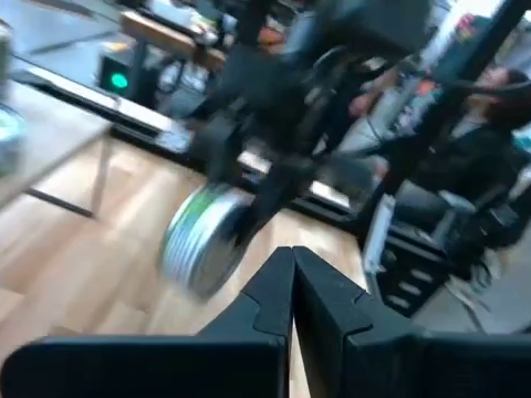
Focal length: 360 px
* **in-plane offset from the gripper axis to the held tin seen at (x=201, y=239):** Left by 52 mm / down by 51 mm
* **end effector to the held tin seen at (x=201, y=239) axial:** 123 mm
